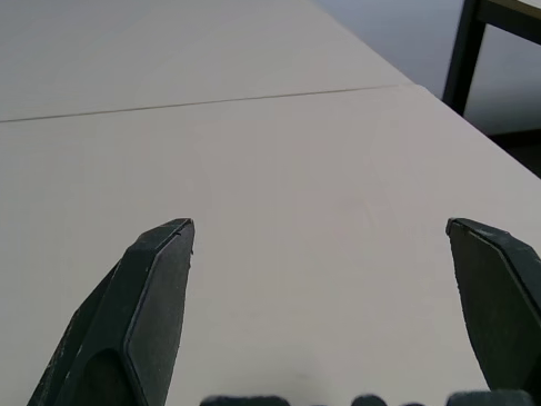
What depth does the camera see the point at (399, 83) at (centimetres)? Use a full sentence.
Along the camera's viewing axis, the point at (399, 83) is 43.5 centimetres out.
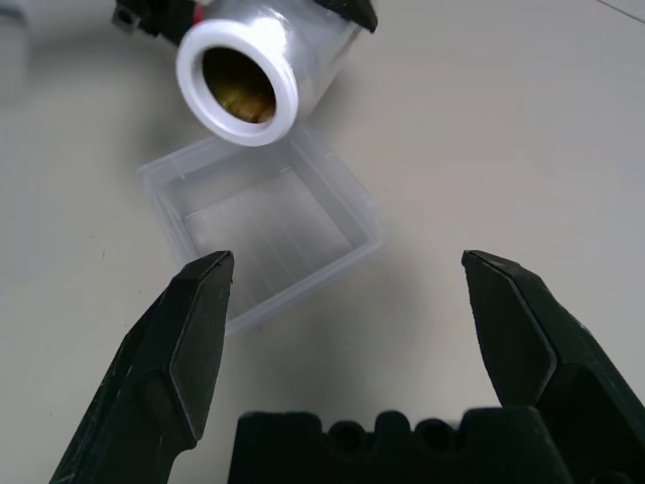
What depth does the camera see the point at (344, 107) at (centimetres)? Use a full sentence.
Along the camera's viewing axis, the point at (344, 107) is 30.6 centimetres out.
